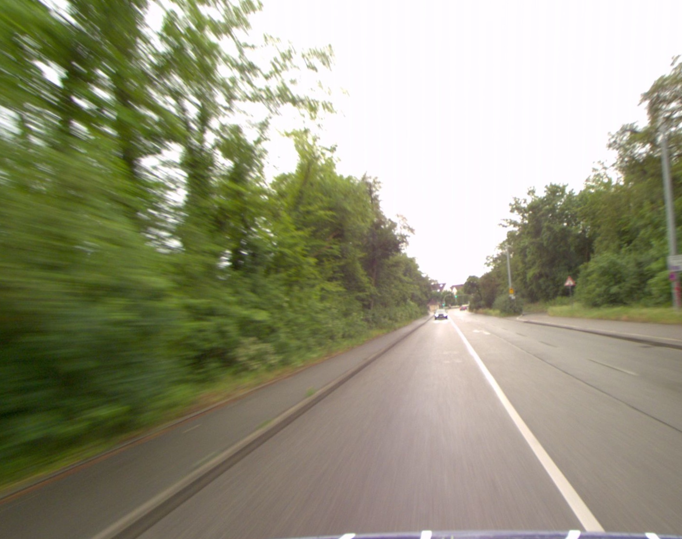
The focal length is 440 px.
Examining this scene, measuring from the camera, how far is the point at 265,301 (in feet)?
41.3

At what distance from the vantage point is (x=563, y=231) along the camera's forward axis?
49650 millimetres

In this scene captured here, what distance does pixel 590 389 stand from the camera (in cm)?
735

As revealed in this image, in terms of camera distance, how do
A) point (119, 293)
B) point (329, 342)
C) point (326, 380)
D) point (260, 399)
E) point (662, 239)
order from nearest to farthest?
point (119, 293) < point (260, 399) < point (326, 380) < point (329, 342) < point (662, 239)

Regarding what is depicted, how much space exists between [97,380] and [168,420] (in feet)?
6.66

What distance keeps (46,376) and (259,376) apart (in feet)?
17.6

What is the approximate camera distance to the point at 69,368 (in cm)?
466

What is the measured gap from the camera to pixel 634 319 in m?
20.2

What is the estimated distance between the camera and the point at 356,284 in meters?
32.5

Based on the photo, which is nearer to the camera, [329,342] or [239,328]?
[239,328]

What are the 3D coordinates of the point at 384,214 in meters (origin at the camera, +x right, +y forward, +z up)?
(3.65, 34.81, 4.26)

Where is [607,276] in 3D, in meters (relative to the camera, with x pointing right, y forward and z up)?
(17.84, 26.51, -0.31)

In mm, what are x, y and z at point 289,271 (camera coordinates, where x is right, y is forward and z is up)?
(-1726, 17020, -138)

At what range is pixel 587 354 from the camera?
1187 cm

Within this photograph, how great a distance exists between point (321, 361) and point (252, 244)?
4.46 metres

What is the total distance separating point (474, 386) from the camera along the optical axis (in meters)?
8.69

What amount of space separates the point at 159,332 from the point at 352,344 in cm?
1231

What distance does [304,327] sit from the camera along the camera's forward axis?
14035 millimetres

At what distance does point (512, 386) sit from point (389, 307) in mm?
29519

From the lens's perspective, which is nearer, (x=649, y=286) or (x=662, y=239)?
(x=649, y=286)

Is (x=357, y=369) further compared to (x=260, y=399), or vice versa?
(x=357, y=369)

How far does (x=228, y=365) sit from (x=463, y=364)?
6.14 metres

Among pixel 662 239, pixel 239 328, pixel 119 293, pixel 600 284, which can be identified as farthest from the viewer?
pixel 600 284
